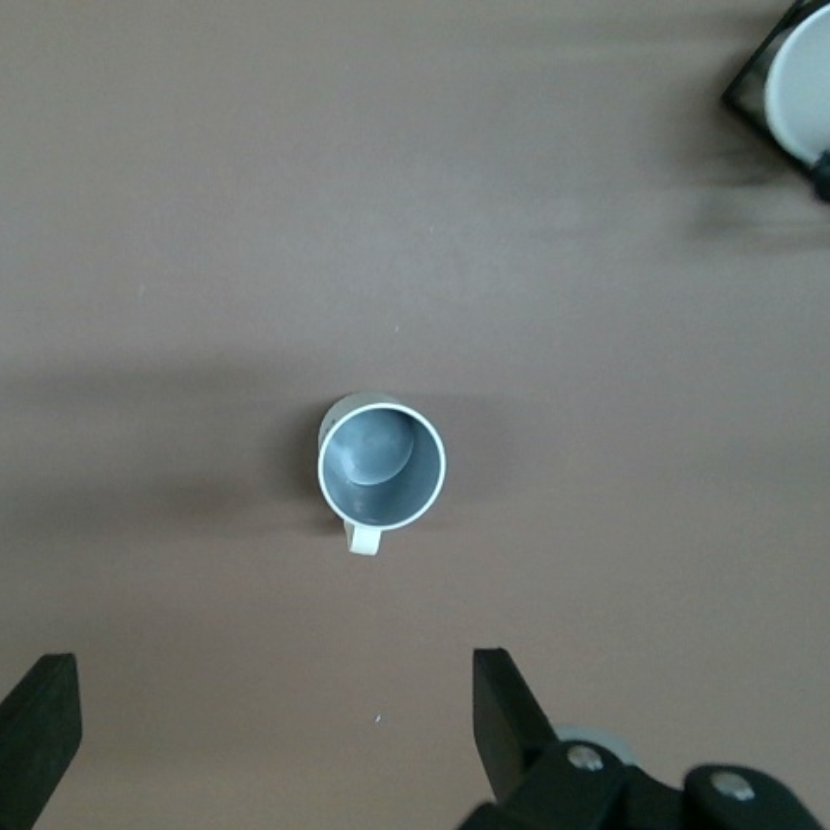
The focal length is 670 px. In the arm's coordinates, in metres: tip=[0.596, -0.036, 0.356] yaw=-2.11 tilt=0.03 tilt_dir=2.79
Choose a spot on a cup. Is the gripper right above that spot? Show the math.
Cup: pixel (381, 453)
Spot straight below the gripper: (301, 428)
Offset right in the picture ~ 0.061 m
Offset up in the picture ~ -0.020 m
Picture right, in the arm's axes = (cos(yaw), sin(yaw)) = (cos(-2.11), sin(-2.11)) = (-0.513, -0.858)
Picture up, in the arm's axes = (-sin(yaw), cos(yaw)) = (0.858, -0.513)
Move = offset right * picture right + offset up * picture up = 0.061 * (-0.513, -0.858) + (-0.020) * (0.858, -0.513) = (-0.048, -0.042) m
New position = tip + move = (0.596, -0.036) + (-0.048, -0.042) = (0.548, -0.078) m
Distance to move = sqrt((-0.048)**2 + (-0.042)**2) = 0.064 m
Lined up (within 0.02 m)? 0.064 >= 0.02, so no
